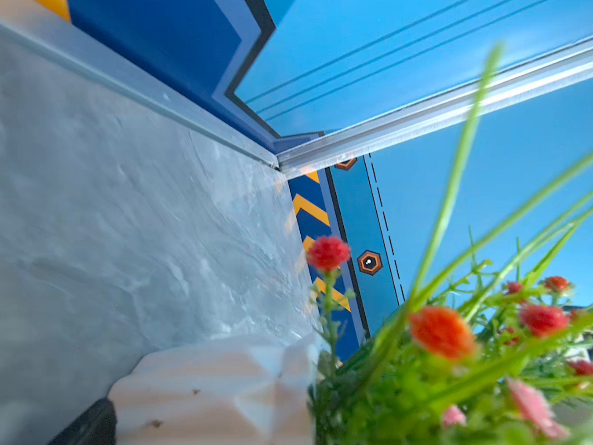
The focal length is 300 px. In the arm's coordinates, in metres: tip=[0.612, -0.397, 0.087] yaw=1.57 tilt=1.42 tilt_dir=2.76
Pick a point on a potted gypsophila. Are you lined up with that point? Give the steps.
Potted gypsophila: pixel (442, 435)
Spot straight below the gripper: (110, 430)
Error right in the picture ≈ -0.011 m, ignoring height (the point only appears right of the landing spot because of the viewpoint)
Error up in the picture ≈ -0.010 m
Picture right, in the arm's axes = (cos(yaw), sin(yaw)) = (cos(1.57), sin(1.57)) = (0.001, 1.000)
Picture up, in the arm's axes = (-sin(yaw), cos(yaw)) = (-1.000, 0.001)
Move = error right · picture right + error up · picture up = -0.011 · (0.001, 1.000) + (-0.010) · (-1.000, 0.001) = (0.010, -0.011) m
New position = tip + move = (0.612, -0.397) + (0.010, -0.011) = (0.622, -0.408) m
Length of the move = √(0.010² + (-0.011)²) = 0.015 m
Lined up (within 0.02 m)? 0.015 < 0.02, so yes
